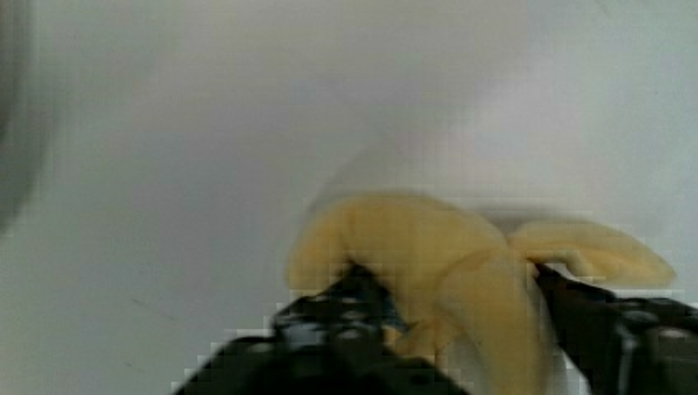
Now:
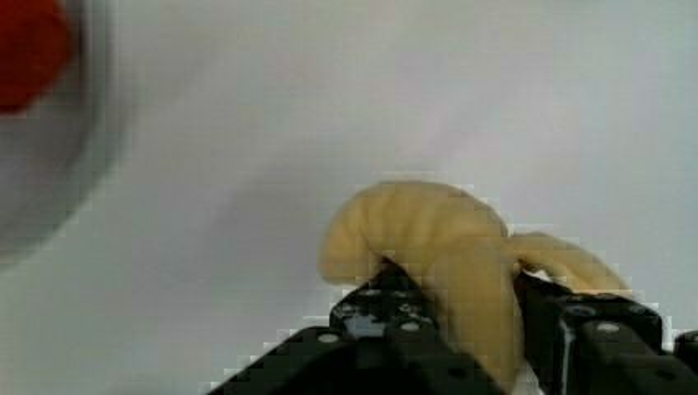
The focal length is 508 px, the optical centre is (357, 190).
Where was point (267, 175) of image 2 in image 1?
[159, 117]
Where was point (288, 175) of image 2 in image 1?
[194, 118]
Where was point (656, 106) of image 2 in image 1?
out of view
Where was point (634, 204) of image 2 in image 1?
out of view
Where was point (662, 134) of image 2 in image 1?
out of view
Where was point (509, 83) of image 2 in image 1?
out of view
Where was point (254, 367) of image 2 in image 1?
on the gripper
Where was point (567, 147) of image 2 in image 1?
[650, 74]
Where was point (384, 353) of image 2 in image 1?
on the gripper
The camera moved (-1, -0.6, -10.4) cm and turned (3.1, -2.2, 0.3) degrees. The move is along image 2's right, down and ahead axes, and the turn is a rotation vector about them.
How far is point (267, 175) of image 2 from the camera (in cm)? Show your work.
In image 1: (159, 117)
Lens distortion: small
Corrected for the turn = (159, 117) rotated by (-3.1, 2.2, -0.3) degrees = (182, 147)
Parallax in x = 182 - 267 = -85 px
Pixels from centre = 182 - 357 = -175 px
Depth = (focal length · move right - pixels from centre · move ahead) / parallax = (508 · (-1) - (-175) · (-10.4)) / (-85) = (-508 - 1820) / (-85) = -2328 / (-85) = 27.4 cm
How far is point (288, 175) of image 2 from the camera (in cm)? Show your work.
In image 1: (194, 118)
Lens distortion: small
Corrected for the turn = (194, 118) rotated by (-3.1, 2.2, -0.3) degrees = (216, 147)
Parallax in x = 216 - 288 = -72 px
Pixels from centre = 216 - 357 = -141 px
Depth = (focal length · move right - pixels from centre · move ahead) / parallax = (508 · (-1) - (-141) · (-10.4)) / (-72) = (-508 - 1466.4) / (-72) = -1974.4 / (-72) = 27.4 cm
